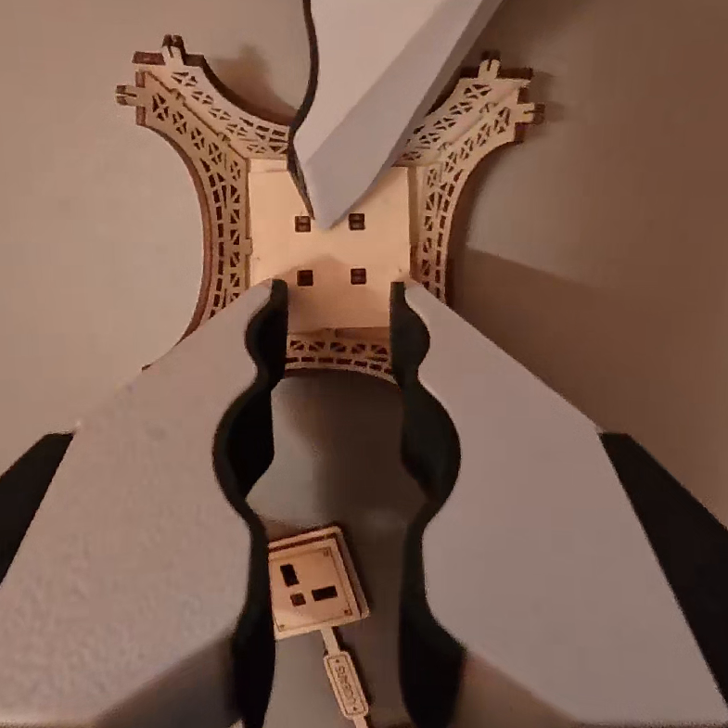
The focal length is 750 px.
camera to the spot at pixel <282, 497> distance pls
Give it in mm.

In camera coordinates, the spot at pixel <282, 497> has a depth of 178 millimeters.

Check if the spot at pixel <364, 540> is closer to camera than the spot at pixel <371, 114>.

No

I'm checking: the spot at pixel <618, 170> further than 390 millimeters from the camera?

No

